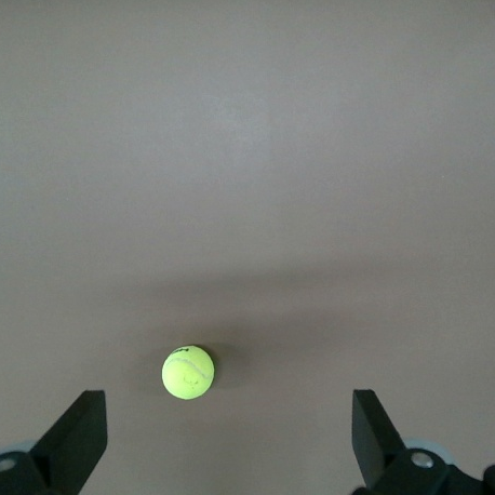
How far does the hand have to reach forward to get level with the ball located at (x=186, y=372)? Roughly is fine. About 0.38 metres.
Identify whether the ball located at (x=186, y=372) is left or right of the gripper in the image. Left.
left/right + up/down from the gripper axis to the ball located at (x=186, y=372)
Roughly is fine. 0.09 metres to the left and 0.15 metres down.
